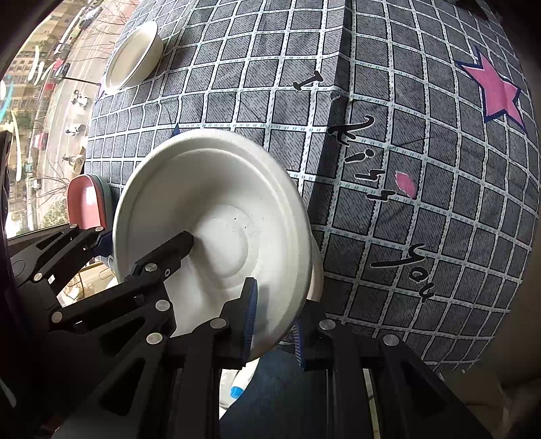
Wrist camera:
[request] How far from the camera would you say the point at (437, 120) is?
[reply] 14.1 cm
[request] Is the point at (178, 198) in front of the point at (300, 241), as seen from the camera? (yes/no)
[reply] no
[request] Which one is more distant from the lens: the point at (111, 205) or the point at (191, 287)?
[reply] the point at (111, 205)
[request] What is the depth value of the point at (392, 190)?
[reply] 17.4 cm
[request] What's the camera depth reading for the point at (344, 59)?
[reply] 15.2 cm
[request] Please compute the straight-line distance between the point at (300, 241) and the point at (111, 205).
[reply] 37.3 cm
